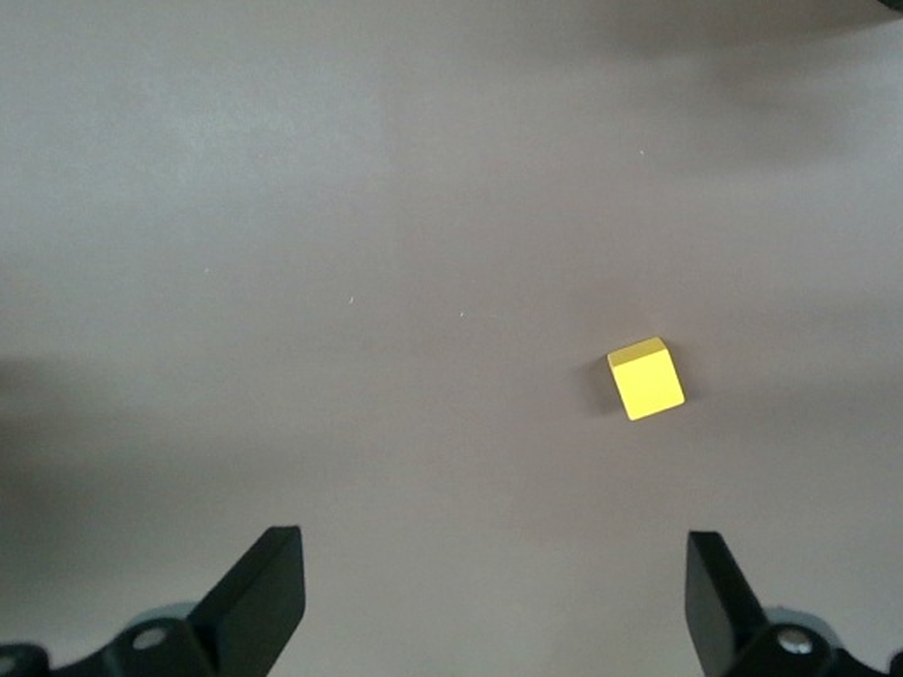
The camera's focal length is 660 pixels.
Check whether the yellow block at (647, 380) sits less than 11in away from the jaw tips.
no
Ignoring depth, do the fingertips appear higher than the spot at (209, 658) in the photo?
yes
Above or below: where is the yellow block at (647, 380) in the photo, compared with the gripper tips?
above
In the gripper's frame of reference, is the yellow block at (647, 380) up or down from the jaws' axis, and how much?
down by 1.7in
